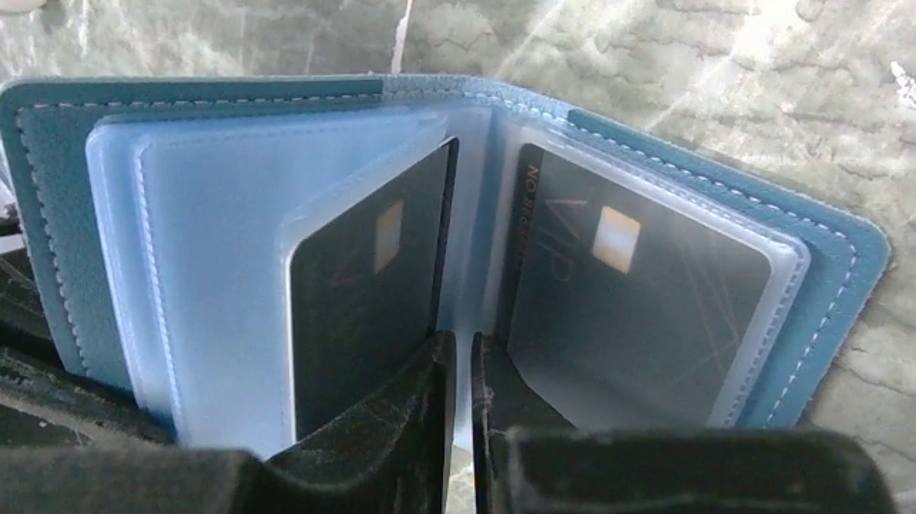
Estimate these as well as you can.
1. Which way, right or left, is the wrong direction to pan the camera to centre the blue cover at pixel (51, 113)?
right
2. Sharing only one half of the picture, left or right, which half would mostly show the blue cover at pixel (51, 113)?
left
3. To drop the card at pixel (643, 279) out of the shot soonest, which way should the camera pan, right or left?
left
